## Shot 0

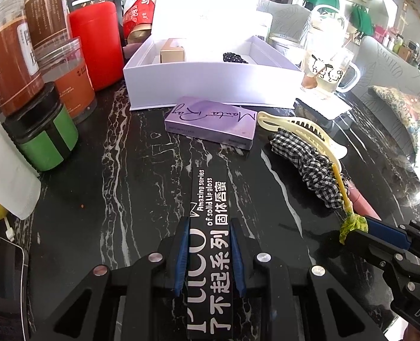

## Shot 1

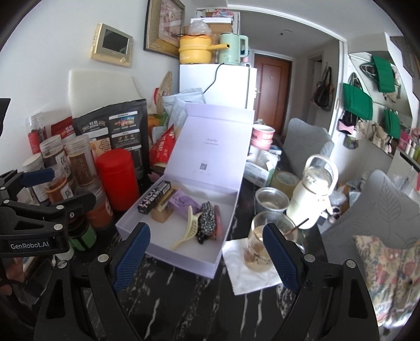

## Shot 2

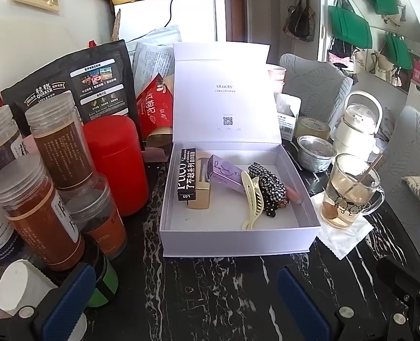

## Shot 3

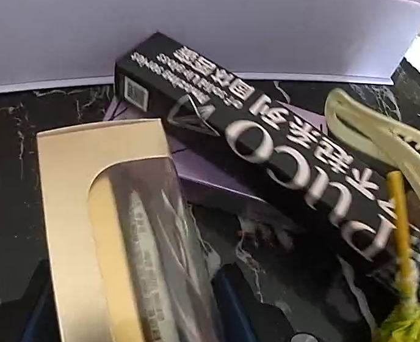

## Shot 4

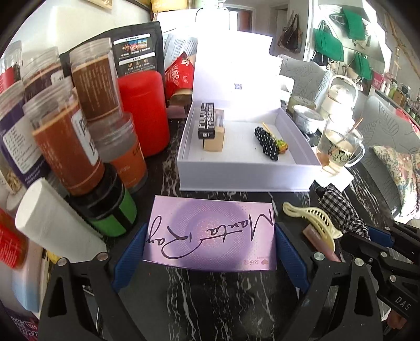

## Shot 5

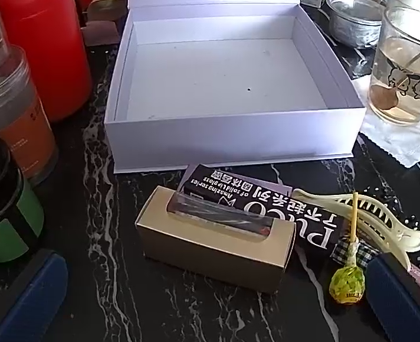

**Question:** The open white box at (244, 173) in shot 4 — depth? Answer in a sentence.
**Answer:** Looking through the camera, the open white box at (244, 173) in shot 4 is about 8.6 in away.

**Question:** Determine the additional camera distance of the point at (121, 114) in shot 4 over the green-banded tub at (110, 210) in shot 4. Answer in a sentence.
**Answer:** The extra depth of the point at (121, 114) in shot 4 over the green-banded tub at (110, 210) in shot 4 is 1.1 in.

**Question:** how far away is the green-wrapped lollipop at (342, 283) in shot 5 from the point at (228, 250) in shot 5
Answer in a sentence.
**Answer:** The distance separating the point at (228, 250) in shot 5 and the green-wrapped lollipop at (342, 283) in shot 5 is roughly 3.2 in.

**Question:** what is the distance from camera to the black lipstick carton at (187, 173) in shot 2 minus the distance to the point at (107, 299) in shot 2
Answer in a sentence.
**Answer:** The offset in depth of the black lipstick carton at (187, 173) in shot 2 relative to the point at (107, 299) in shot 2 is 4.7 in.

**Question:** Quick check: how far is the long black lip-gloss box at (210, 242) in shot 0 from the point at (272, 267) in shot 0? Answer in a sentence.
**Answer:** The segment joining the long black lip-gloss box at (210, 242) in shot 0 and the point at (272, 267) in shot 0 has a length of 1.7 in.

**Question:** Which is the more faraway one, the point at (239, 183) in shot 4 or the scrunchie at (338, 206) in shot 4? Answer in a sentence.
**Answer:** In terms of distance to the camera, between the point at (239, 183) in shot 4 and the scrunchie at (338, 206) in shot 4 the larger belongs to the point at (239, 183) in shot 4.

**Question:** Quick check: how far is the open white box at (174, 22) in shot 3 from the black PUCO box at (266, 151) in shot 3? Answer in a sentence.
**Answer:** Measured point to point, the open white box at (174, 22) in shot 3 and the black PUCO box at (266, 151) in shot 3 are 2.6 in apart.

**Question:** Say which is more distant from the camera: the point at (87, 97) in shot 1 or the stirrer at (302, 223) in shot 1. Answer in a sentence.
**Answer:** In terms of distance to the camera, between the point at (87, 97) in shot 1 and the stirrer at (302, 223) in shot 1 the larger belongs to the point at (87, 97) in shot 1.

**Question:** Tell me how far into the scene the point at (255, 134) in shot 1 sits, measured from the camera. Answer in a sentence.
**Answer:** The point at (255, 134) in shot 1 sits 20.8 in from the camera.

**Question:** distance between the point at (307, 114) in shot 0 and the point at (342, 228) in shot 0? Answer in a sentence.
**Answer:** Measured point to point, the point at (307, 114) in shot 0 and the point at (342, 228) in shot 0 are 6.9 in apart.

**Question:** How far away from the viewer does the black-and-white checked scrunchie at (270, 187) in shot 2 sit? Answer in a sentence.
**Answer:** Relative to the camera, the black-and-white checked scrunchie at (270, 187) in shot 2 sits at a depth of 13.9 in.

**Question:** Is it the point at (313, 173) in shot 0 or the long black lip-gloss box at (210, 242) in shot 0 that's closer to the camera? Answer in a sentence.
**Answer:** Depth-wise, of the point at (313, 173) in shot 0 and the long black lip-gloss box at (210, 242) in shot 0, the nearer is the long black lip-gloss box at (210, 242) in shot 0.

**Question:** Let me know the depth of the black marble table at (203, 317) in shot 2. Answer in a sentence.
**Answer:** From the lens, the black marble table at (203, 317) in shot 2 is about 8.9 in away.

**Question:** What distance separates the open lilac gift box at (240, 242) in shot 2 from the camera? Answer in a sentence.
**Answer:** The open lilac gift box at (240, 242) in shot 2 has a depth from the camera of 11.0 in.

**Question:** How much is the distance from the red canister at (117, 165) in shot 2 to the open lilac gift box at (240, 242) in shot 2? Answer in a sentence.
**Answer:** The actual distance between the red canister at (117, 165) in shot 2 and the open lilac gift box at (240, 242) in shot 2 is close to 7.8 in.

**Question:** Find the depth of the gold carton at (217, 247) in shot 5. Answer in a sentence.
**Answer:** The gold carton at (217, 247) in shot 5 is at a depth of 8.7 in.

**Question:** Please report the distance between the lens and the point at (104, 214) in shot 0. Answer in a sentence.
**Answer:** The point at (104, 214) in shot 0 has a depth from the camera of 5.0 in.

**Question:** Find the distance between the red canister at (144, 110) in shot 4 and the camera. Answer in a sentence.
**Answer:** The estimated depth of the red canister at (144, 110) in shot 4 from the camera is 8.9 in.

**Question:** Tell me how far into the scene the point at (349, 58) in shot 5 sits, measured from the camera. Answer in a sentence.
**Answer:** The photo places the point at (349, 58) in shot 5 at a depth of 17.6 in.

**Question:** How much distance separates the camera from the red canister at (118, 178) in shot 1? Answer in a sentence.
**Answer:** The red canister at (118, 178) in shot 1 appears at a camera distance of 13.8 in.

